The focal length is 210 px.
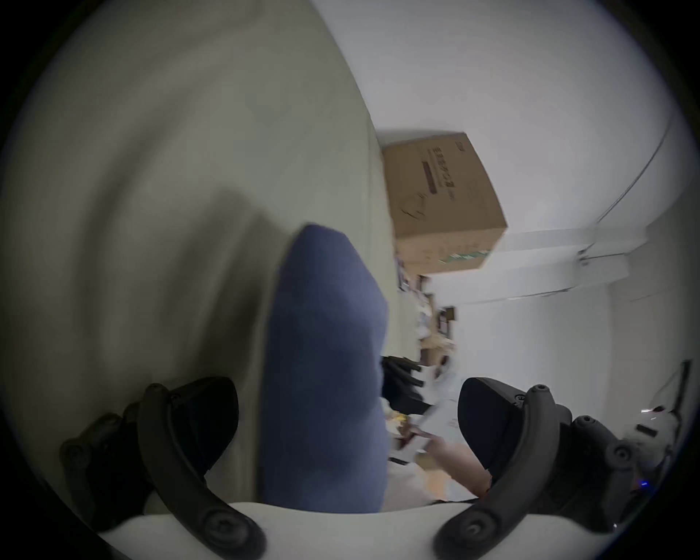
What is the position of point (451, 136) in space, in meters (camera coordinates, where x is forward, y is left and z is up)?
(0.858, -0.544, 0.779)

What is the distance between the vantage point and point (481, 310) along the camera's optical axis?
2.736 meters

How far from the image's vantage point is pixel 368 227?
14.79 inches

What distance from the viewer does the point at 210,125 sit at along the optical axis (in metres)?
0.067

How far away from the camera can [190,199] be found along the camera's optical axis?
0.209ft

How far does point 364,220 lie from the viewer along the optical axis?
0.348 m

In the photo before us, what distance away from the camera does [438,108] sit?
705 millimetres

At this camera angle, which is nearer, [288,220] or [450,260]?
[288,220]

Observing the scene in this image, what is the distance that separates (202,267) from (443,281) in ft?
10.715

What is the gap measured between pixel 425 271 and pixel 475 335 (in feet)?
7.407

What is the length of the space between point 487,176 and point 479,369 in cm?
286.7

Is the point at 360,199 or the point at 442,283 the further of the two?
the point at 442,283

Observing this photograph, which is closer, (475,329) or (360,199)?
(360,199)

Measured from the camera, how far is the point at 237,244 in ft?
0.295

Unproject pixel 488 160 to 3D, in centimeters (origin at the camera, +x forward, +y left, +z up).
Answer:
(98.1, -87.9, 76.3)

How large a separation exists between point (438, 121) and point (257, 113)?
3.630 ft

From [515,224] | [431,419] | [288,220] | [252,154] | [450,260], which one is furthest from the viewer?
[515,224]

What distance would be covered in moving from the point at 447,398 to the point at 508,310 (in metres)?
3.303

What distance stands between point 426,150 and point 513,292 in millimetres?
2858

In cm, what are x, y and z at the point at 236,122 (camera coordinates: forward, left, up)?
(8.3, 6.5, 9.0)

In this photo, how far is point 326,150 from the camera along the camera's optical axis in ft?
0.685

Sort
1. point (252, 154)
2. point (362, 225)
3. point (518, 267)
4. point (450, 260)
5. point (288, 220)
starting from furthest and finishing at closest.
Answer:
point (518, 267), point (450, 260), point (362, 225), point (288, 220), point (252, 154)

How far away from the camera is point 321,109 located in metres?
0.205
